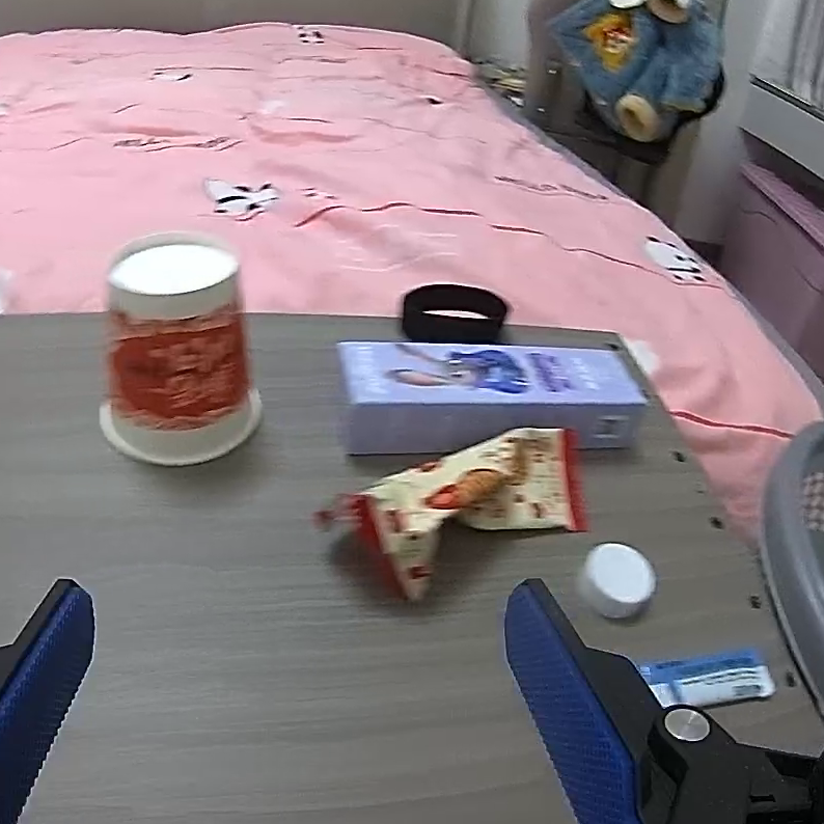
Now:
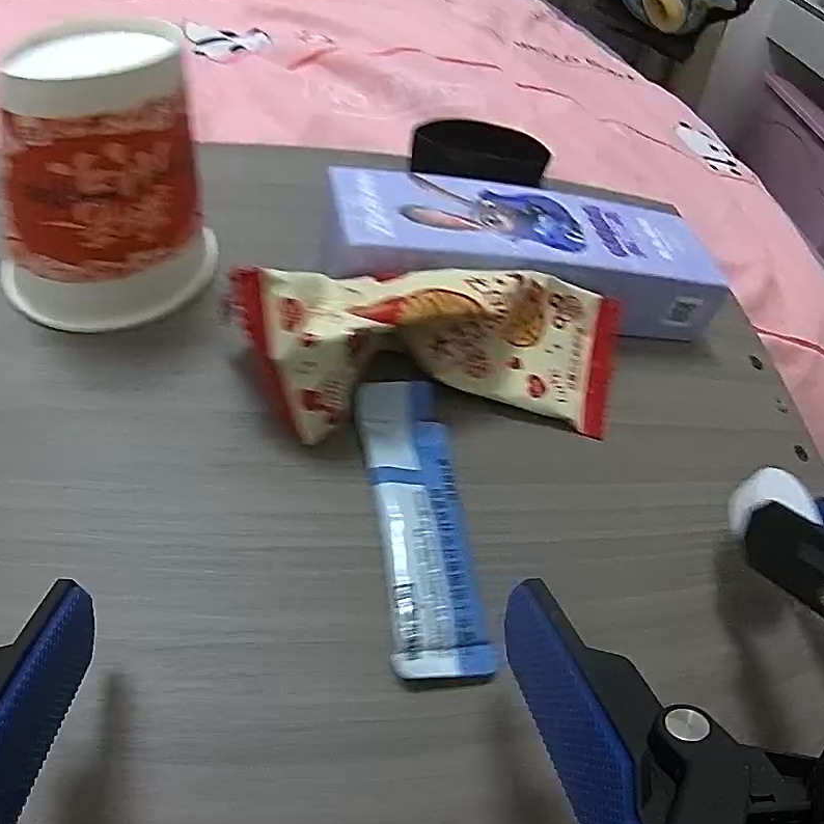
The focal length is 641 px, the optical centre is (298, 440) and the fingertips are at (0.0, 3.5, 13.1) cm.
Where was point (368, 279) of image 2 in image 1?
[369, 430]
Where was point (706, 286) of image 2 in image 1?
[626, 405]
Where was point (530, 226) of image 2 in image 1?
[485, 377]
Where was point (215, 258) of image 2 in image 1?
[259, 411]
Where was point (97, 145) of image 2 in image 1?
[186, 339]
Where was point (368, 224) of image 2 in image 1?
[368, 387]
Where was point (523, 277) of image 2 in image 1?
[477, 418]
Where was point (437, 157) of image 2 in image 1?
[419, 321]
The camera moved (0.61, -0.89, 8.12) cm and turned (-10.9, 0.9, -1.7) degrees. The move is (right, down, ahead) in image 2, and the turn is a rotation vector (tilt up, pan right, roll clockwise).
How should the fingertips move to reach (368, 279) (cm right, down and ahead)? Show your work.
In image 1: (369, 430)
Lens distortion: too large to triangulate
Depth by eye ≈ 17.7 cm
Right of the camera = (x − centre x) × depth / focal length = (368 − 298) × 17.7 / 641 = 1.9 cm
Down from the camera = (y − centre y) × depth / focal length = (279 − 440) × 17.7 / 641 = -4.4 cm
From the fingertips = (right, down, depth) − fingertips = (1.9, -4.4, 17.7) − (0.0, 3.5, 13.1) = (1.9, -7.9, 4.6) cm
Between the fingers? no
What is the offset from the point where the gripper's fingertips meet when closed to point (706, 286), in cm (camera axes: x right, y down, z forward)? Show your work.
In image 1: (626, 405)
Lens distortion: too large to triangulate
Depth by eye ≈ 19.6 cm
Right of the camera ≈ 15.0 cm
Down from the camera ≈ -5.6 cm
From the fingertips = (right, down, depth) − fingertips = (15.0, -5.6, 19.6) − (0.0, 3.5, 13.1) = (15.0, -9.1, 6.5) cm
Between the fingers? no
